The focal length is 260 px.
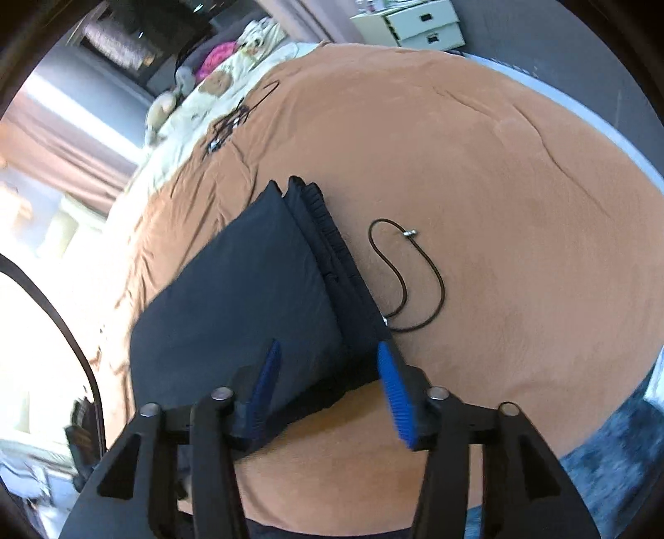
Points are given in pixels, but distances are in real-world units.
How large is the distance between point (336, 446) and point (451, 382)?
130 mm

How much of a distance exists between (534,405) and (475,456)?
0.064m

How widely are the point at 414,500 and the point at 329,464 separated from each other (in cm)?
9.6

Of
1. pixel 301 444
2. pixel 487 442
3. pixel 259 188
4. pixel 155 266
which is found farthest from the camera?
pixel 155 266

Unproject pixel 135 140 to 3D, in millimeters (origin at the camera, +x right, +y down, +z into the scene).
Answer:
(-1206, -881, 1130)

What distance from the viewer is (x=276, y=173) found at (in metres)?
0.391

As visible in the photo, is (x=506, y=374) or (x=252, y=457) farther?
(x=252, y=457)

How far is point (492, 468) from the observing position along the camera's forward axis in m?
0.053

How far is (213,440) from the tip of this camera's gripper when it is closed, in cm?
7.9

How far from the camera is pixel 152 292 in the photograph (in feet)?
1.728

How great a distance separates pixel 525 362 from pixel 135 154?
1.899 m

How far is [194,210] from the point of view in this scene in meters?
0.528

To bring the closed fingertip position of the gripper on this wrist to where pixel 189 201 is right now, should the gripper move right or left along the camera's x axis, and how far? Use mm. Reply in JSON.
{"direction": "left", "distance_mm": 343}

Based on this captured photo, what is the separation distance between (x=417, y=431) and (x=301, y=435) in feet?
0.770

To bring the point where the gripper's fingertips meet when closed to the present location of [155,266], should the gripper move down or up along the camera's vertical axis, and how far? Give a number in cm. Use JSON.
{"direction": "up", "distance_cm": 7.4}

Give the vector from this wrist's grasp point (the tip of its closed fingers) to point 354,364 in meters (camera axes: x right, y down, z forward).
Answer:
(0.018, 0.028, 0.071)

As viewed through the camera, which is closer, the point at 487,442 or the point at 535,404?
the point at 487,442

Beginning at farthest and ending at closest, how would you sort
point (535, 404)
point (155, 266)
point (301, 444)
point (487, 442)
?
point (155, 266), point (301, 444), point (535, 404), point (487, 442)

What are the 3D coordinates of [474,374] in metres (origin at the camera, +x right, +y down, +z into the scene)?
(0.125, 0.080, 0.193)

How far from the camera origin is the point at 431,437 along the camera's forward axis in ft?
0.204

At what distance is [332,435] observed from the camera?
237 mm

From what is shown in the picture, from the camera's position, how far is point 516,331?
18.7cm

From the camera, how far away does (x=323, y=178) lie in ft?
1.084

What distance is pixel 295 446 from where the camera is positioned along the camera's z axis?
25.2 cm

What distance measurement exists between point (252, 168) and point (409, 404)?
1.547ft

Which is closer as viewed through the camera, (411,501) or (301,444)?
(411,501)

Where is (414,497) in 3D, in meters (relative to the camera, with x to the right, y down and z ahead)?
(0.073, 0.187, 0.162)
